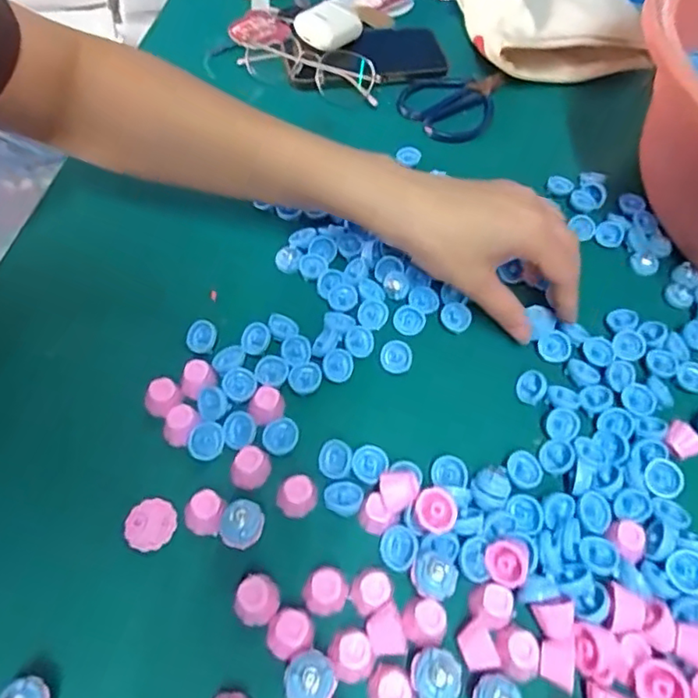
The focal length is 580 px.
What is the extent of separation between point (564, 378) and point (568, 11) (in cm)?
35.8

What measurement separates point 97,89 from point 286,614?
0.279 m

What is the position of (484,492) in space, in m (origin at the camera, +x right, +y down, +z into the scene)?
(0.070, 0.071, 0.307)

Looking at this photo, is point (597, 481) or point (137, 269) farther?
point (137, 269)

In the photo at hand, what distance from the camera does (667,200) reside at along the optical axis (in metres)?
0.403

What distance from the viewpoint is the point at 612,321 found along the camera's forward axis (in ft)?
1.237

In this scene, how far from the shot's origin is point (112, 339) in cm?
37.9

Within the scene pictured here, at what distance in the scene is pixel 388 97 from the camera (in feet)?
1.601

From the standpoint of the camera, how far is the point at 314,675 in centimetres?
25.5

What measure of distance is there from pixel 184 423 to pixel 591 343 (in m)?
0.247

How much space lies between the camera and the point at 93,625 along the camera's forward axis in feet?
1.031

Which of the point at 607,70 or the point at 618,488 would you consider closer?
the point at 618,488

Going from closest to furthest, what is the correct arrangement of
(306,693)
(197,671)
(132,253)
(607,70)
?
1. (306,693)
2. (197,671)
3. (132,253)
4. (607,70)

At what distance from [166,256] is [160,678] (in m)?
0.240

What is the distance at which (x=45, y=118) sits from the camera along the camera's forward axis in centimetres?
31.4

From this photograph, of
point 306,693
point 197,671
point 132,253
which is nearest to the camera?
point 306,693

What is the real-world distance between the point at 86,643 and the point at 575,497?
0.835 feet

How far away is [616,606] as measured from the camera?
0.282 m

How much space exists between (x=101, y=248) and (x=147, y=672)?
0.810 feet

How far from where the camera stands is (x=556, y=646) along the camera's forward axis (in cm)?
27.5

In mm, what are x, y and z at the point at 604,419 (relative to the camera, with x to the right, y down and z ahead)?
(148, 38, 337)

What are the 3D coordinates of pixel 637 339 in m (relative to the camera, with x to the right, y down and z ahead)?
(0.184, -0.008, 0.365)

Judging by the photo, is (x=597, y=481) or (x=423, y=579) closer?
(x=423, y=579)
